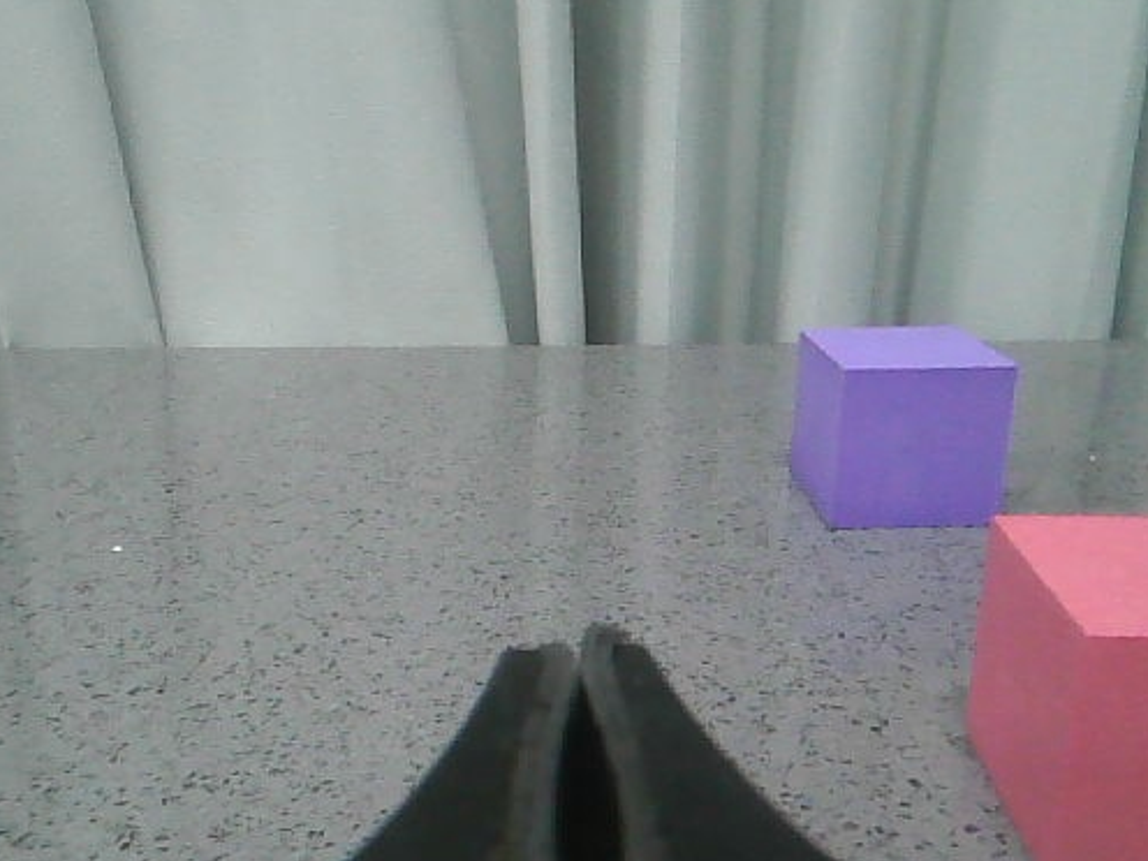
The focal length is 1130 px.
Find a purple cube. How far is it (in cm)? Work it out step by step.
Pixel: (901, 406)
Endpoints: (795, 427), (1007, 427)
Span in the image = 1007 - 795 = 212 px
Physical span: about 8.0 cm
Distance = focal length * physical span / span in the image = 1130 * 8.0 / 212 = 42.6 cm
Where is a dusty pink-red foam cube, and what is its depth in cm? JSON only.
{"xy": [1142, 642], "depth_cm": 21.4}
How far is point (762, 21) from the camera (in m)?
0.65
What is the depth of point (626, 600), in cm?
35.5
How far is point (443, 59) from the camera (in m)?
0.61
